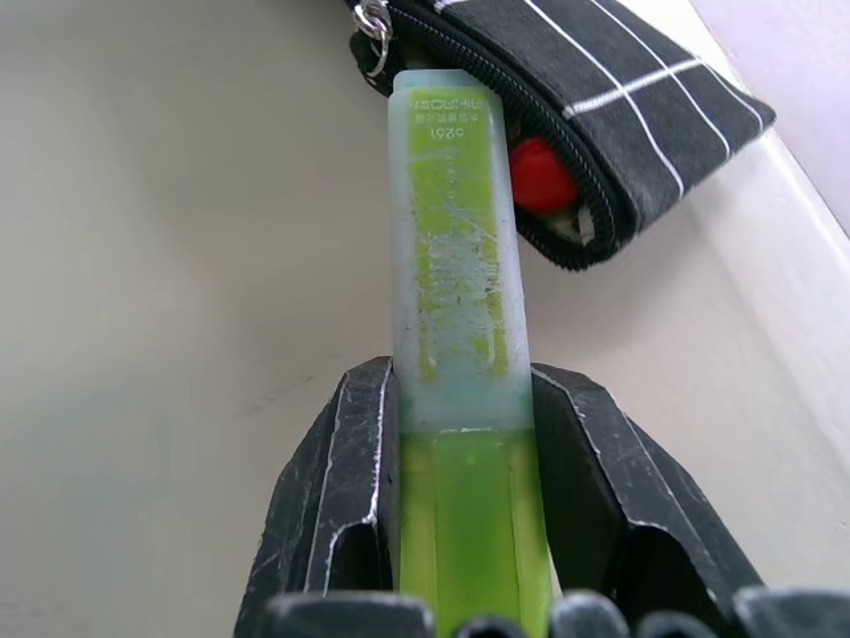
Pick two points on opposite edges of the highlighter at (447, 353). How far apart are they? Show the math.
Physical size ≈ 2.3 cm
Opposite edges: (393, 354), (527, 352)
Apparent size = √((527 − 393)² + (354 − 352)²) = 134 px
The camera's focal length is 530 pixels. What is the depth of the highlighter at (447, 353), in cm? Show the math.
Distance = focal length × physical size / apparent size = 530 × 2.3 / 134 = 9.1 cm
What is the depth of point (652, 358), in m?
0.15
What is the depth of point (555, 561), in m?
0.08
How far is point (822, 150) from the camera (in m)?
0.19
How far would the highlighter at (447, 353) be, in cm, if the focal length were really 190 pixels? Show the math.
Distance = focal length × physical size / apparent size = 190 × 2.3 / 134 = 3.3 cm
